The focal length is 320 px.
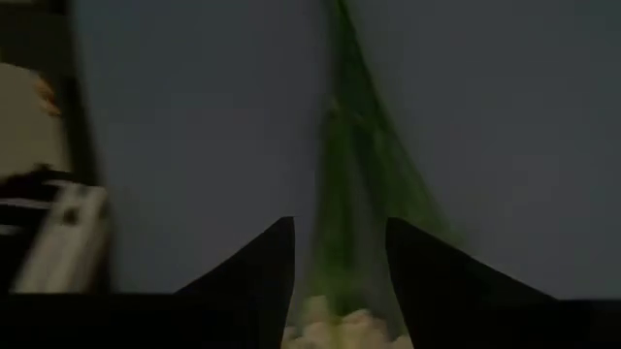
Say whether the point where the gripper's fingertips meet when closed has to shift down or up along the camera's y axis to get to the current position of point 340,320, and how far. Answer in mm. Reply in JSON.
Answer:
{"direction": "down", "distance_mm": 63}

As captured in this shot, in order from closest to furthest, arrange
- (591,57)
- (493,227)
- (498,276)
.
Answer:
(498,276) → (591,57) → (493,227)

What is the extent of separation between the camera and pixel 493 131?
15.0cm

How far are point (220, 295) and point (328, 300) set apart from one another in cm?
13.4

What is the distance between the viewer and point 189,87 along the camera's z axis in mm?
149

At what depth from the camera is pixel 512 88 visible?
0.466 ft

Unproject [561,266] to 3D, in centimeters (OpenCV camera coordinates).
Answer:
(14.1, 5.2, 17.7)

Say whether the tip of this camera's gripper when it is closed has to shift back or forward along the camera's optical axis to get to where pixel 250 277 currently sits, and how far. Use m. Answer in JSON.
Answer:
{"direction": "back", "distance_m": 0.045}

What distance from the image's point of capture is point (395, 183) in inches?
6.35

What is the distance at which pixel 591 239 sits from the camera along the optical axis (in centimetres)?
17.0

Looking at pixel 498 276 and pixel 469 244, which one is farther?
pixel 469 244

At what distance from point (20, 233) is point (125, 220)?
52mm

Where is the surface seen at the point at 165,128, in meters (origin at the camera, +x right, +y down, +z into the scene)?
(-0.074, -0.023, 0.157)

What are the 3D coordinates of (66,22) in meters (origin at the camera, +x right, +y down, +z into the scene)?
(-0.110, -0.068, 0.139)

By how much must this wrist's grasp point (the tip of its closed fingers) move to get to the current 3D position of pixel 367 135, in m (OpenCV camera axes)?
(0.015, -0.038, 0.043)

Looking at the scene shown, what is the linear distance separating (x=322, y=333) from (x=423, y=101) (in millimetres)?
137

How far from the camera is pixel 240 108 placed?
0.497 feet

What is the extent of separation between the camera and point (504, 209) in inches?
6.52

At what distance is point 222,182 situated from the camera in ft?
0.55

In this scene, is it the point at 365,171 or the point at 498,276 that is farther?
the point at 365,171

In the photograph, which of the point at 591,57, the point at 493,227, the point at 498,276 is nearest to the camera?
the point at 498,276

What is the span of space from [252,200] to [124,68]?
8.8cm

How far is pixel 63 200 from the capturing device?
6.80 inches

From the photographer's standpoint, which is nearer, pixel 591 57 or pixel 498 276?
pixel 498 276

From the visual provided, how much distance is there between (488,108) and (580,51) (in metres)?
0.04

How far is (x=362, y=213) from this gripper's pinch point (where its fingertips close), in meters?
0.06

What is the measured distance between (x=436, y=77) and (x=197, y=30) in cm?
10.9
